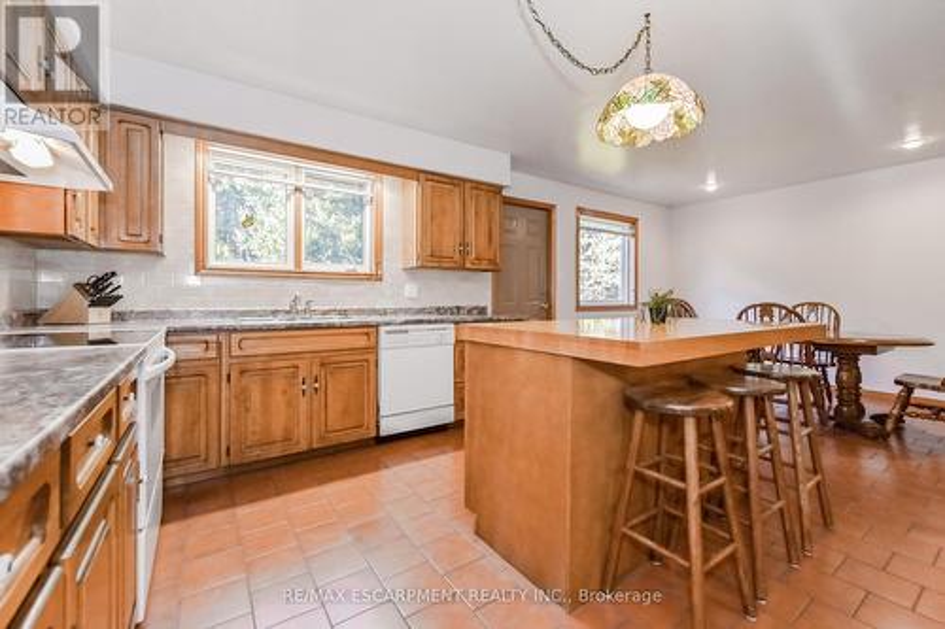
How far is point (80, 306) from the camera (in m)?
2.19
